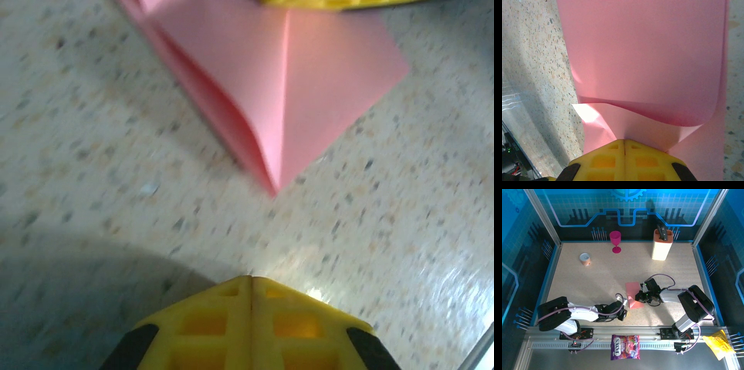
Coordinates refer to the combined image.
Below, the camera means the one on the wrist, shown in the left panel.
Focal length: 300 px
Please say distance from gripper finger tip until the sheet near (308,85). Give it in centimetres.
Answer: 7.9 centimetres
